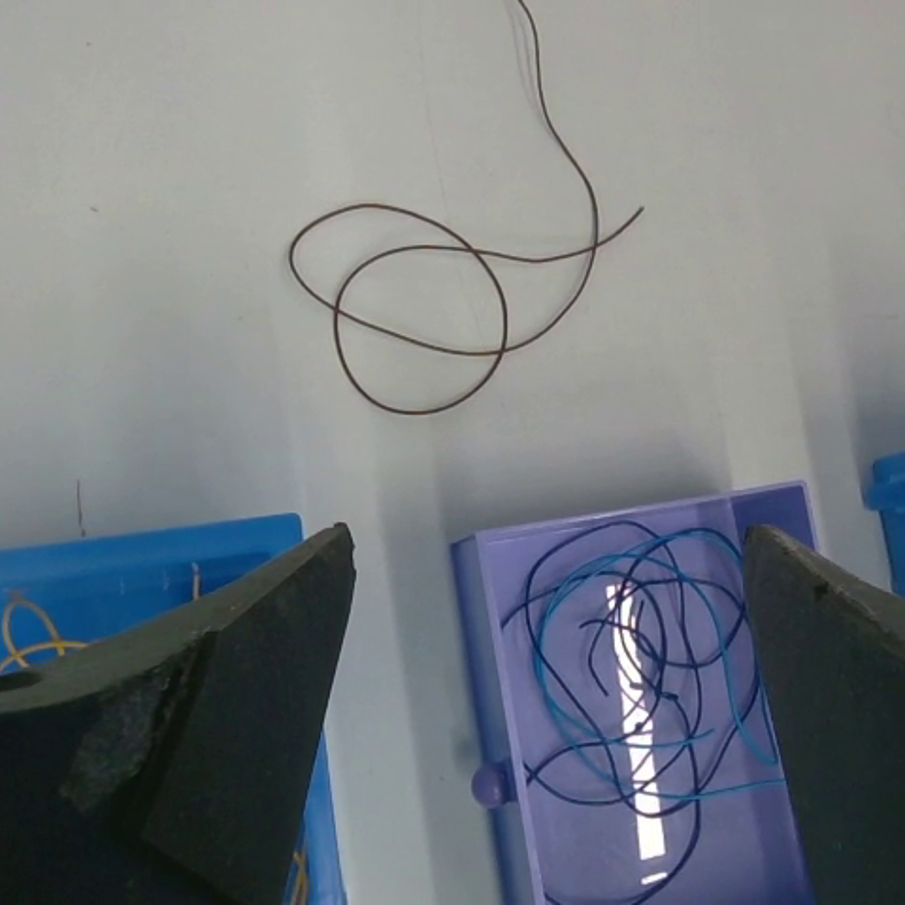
Determine how far the end effector tips are from the purple plastic bin at (566, 853).
1. 27.8 cm
2. 8.0 cm
3. 18.4 cm
4. 12.2 cm
1
